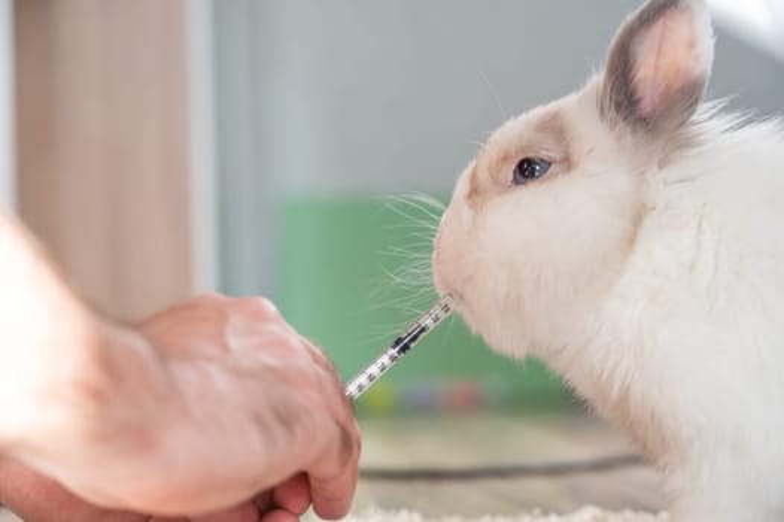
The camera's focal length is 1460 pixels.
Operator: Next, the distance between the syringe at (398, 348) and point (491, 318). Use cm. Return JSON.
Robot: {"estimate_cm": 3.7}
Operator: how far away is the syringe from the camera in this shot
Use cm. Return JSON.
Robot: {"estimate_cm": 54.8}
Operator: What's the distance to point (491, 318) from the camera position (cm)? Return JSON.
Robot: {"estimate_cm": 55.5}
